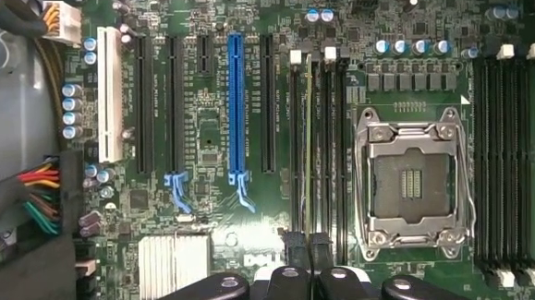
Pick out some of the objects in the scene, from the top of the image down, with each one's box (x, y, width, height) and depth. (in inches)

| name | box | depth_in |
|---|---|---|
| multicolored cable bundle | [42, 4, 18, 31] | 8.4 |
| white expansion slot | [97, 27, 26, 136] | 9.0 |
| blue expansion slot | [227, 33, 28, 180] | 9.2 |
| black memory slot | [260, 35, 16, 139] | 9.5 |
| black memory slot | [135, 35, 19, 139] | 9.2 |
| black memory slot | [197, 35, 17, 41] | 9.2 |
| black memory slot | [165, 36, 20, 137] | 9.2 |
| black memory slot | [473, 58, 16, 212] | 9.6 |
| black memory slot | [500, 60, 19, 207] | 9.5 |
| black memory slot | [487, 60, 16, 207] | 9.5 |
| black memory slot | [334, 62, 14, 203] | 9.5 |
| black memory slot | [517, 62, 16, 200] | 9.6 |
| black memory slot | [320, 65, 13, 168] | 9.6 |
| black memory slot | [289, 67, 13, 165] | 9.6 |
| silver CPU socket | [354, 107, 122, 153] | 9.6 |
| multicolored cable bundle | [18, 157, 42, 78] | 8.2 |

